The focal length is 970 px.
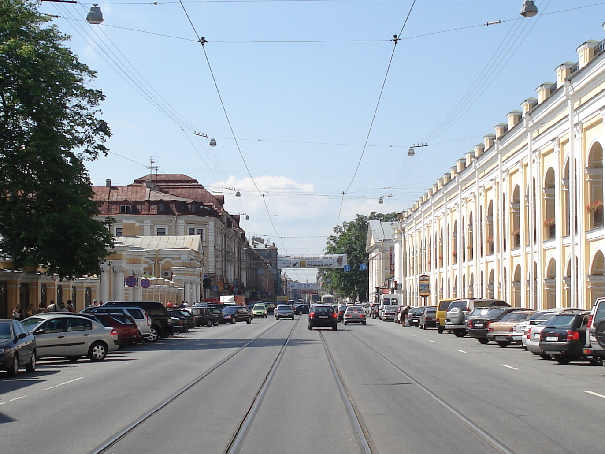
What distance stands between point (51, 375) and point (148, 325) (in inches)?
684

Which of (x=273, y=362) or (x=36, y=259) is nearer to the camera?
(x=273, y=362)

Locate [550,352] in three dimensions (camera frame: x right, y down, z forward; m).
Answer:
(7.20, 3.64, 27.99)

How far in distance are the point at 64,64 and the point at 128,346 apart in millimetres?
12028

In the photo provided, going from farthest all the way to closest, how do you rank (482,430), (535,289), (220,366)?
(535,289) > (220,366) > (482,430)

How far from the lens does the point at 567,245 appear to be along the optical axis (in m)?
43.4

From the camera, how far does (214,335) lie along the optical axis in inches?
2049

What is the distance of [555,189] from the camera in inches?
1793

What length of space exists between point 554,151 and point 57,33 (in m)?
22.7

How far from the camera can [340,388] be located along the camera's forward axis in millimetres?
19706

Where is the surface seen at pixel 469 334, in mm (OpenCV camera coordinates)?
(8699, 5633, 50493)

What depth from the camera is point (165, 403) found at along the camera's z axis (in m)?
17.2

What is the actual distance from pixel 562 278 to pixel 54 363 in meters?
23.3

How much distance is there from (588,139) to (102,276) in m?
31.1

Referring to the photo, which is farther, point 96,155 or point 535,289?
point 535,289

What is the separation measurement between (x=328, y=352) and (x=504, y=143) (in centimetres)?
2472

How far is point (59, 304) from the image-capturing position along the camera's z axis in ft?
157

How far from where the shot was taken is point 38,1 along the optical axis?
94.3 feet

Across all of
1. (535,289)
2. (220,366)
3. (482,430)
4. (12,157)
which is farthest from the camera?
(535,289)

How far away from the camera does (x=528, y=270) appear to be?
5023 centimetres

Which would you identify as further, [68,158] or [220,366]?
[68,158]

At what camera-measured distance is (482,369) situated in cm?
2523

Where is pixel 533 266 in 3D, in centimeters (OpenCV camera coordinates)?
(1172, 201, 4914)
